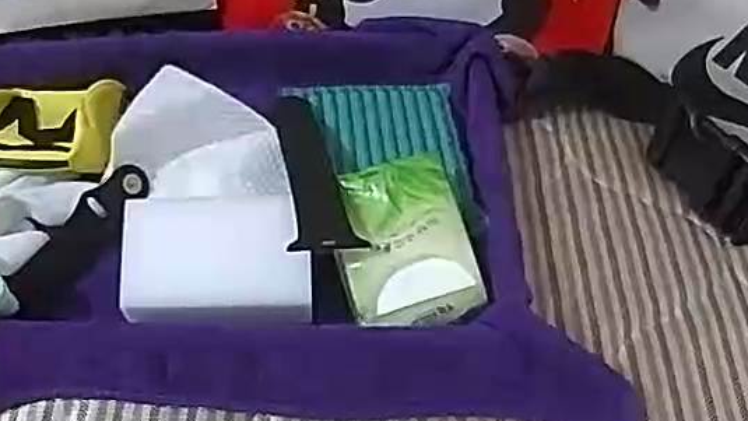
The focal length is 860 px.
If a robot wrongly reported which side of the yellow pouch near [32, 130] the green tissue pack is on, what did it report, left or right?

left

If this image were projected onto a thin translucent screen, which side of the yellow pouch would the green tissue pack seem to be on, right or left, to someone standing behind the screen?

left

